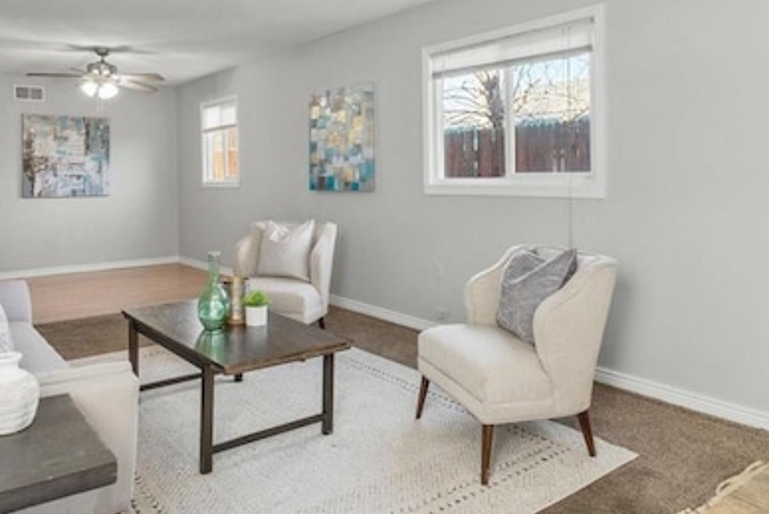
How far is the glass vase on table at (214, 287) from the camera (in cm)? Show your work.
Opposite edges: (214, 252), (213, 331)
Real size ~ 37.7 cm
Size in pixels = sqrt((214 - 213)**2 + (331 - 252)**2) = 79 px
Focal length ~ 630 px
Depth = focal length * real size / size in pixels = 630 * 37.7 / 79 = 300.6 cm
